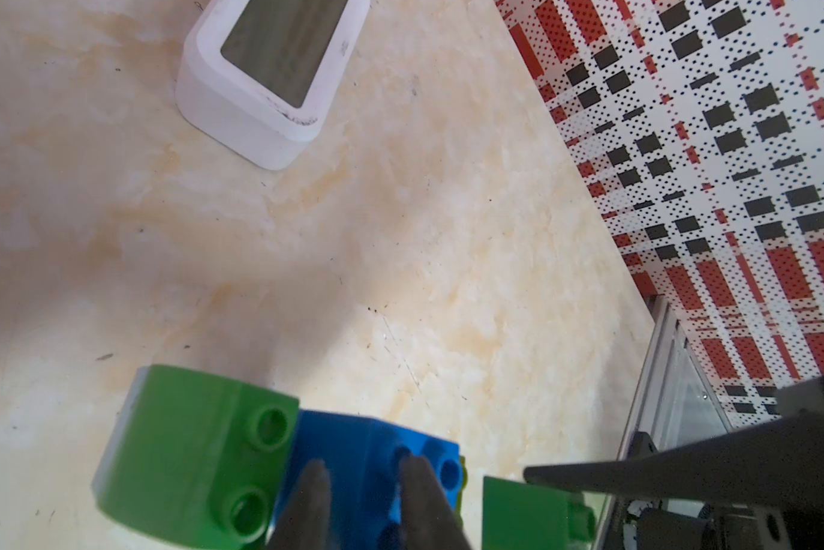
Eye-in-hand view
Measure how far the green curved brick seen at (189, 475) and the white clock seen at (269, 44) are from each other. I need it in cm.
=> ~19.4 centimetres.
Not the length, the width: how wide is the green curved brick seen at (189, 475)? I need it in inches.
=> ~1.6 inches.
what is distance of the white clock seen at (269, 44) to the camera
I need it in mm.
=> ~213 millimetres.
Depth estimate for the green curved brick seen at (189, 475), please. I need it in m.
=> ~0.085 metres.
